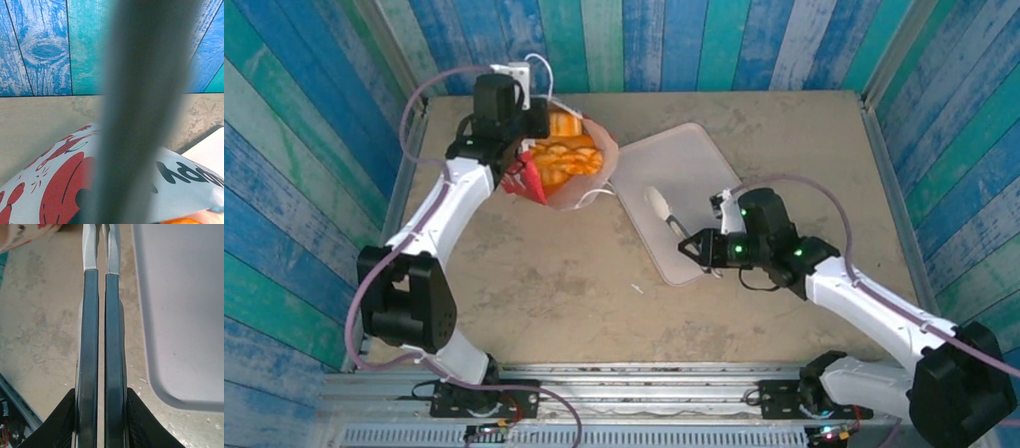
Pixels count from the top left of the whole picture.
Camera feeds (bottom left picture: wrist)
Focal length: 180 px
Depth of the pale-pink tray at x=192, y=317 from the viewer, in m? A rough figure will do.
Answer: 0.20 m.
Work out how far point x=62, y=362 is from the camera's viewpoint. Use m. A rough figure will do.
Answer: 0.33 m.
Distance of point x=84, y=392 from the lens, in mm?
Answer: 78 mm.
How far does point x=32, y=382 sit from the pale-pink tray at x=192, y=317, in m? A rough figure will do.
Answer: 0.34 m.
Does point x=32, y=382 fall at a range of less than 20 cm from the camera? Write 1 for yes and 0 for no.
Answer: 0
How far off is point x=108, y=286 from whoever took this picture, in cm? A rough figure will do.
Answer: 10 cm.
